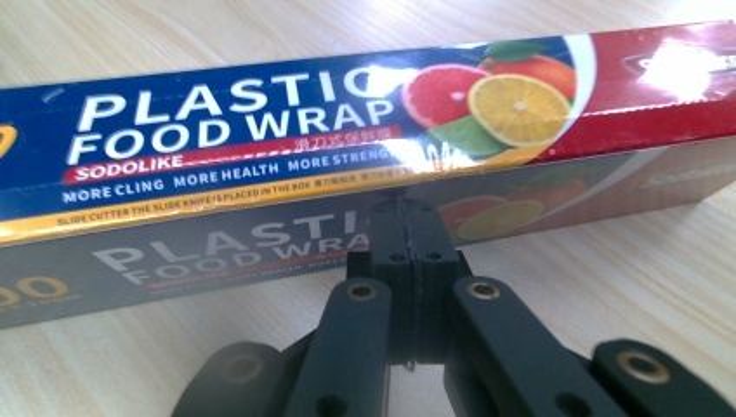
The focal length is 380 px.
the spot at pixel column 618, row 296 depth: 14.3 cm
range to the spot at pixel column 479, row 176: 10.5 cm
the spot at pixel column 415, row 77 to the spot at pixel column 316, row 306 dist: 8.4 cm
camera depth of the spot at pixel column 259, row 105: 10.6 cm
depth of the spot at pixel column 441, row 143: 10.4 cm
the spot at pixel column 415, row 77 camera distance: 11.6 cm
Euclidean the spot at pixel column 479, row 176–the spot at pixel column 618, row 296: 8.6 cm
direct distance the spot at pixel column 441, row 143–the spot at pixel column 387, row 193: 2.1 cm
